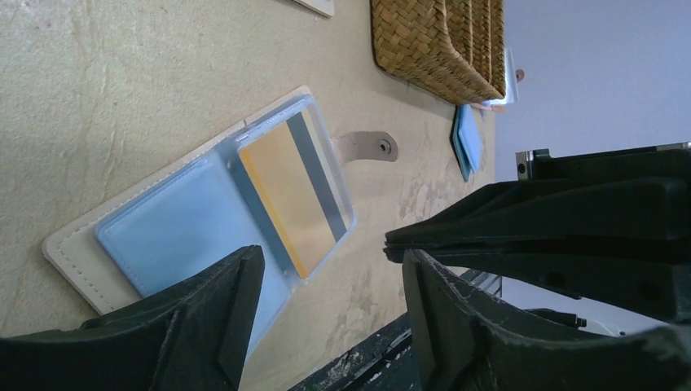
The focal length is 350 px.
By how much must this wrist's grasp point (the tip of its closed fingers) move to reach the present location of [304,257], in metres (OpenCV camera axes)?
(-0.019, 0.011, 0.058)

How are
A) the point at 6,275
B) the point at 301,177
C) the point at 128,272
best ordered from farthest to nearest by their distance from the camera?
the point at 301,177 → the point at 128,272 → the point at 6,275

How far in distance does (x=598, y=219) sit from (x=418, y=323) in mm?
85

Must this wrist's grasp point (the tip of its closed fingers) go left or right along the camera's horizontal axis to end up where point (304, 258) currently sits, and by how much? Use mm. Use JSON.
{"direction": "left", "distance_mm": 19}

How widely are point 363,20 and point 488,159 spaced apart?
0.47 meters

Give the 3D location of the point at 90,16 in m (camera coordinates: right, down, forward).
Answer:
(-0.095, -0.066, 0.127)

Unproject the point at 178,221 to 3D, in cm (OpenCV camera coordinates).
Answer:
(-7.3, 1.0, 14.9)

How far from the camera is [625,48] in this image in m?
0.64

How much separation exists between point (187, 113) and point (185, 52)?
27mm

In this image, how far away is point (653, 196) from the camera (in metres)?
0.12

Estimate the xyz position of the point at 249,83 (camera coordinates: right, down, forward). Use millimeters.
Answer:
(-54, -61, 190)

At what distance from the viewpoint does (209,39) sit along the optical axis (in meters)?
0.17

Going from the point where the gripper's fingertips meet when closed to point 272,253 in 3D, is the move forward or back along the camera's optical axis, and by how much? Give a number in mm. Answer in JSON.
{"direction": "forward", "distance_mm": 46}

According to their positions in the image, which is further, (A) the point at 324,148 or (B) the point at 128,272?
(A) the point at 324,148

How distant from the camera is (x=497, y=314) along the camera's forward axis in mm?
78

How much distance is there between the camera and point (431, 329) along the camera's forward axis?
10.3 cm

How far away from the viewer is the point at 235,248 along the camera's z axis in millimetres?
174

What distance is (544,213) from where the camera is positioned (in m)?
0.15

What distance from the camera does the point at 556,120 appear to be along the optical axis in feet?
2.29

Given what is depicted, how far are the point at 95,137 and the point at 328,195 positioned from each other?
0.12 m

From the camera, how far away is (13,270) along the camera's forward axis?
0.11 m

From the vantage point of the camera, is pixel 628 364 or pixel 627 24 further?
pixel 627 24

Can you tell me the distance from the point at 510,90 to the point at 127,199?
58.1 cm

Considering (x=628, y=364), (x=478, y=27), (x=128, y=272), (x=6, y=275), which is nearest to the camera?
(x=628, y=364)

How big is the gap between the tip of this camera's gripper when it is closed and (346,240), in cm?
12.3

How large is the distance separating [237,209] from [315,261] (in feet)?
0.20
